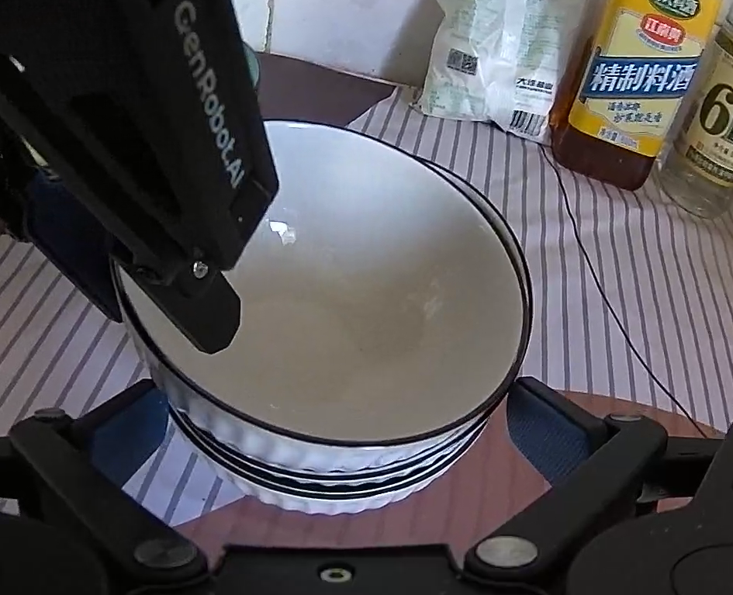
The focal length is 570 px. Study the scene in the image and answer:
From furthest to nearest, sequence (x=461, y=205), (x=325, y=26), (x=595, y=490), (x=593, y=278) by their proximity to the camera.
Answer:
(x=325, y=26)
(x=593, y=278)
(x=461, y=205)
(x=595, y=490)

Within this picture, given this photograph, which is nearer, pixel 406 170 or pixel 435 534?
pixel 406 170

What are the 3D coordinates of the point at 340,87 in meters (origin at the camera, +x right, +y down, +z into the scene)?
(-0.019, -0.159, 0.417)

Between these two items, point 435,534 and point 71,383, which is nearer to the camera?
point 435,534

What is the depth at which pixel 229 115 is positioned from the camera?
0.071 meters

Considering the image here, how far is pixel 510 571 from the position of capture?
0.185 feet

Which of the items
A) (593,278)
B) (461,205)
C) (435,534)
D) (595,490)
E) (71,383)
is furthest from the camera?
(593,278)

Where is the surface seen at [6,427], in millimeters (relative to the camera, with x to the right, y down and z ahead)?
(-141, 55, 192)

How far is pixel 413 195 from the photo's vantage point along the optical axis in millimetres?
170

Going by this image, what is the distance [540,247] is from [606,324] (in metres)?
0.061

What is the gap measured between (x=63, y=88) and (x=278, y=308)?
0.375 ft

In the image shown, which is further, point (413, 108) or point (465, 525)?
point (413, 108)

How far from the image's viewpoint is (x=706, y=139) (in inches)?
13.83

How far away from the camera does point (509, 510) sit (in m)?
0.202

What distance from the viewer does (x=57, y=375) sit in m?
0.214

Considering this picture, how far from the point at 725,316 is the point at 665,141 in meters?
0.159

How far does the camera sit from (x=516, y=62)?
0.366 m

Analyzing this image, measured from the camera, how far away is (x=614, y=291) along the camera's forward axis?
30.4 cm

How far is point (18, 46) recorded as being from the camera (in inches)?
2.01

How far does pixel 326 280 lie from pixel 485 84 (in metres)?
0.259

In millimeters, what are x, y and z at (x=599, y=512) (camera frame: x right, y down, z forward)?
(31, 28, 67)

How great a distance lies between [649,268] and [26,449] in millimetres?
339

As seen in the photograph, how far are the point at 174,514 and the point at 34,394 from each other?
0.081 meters
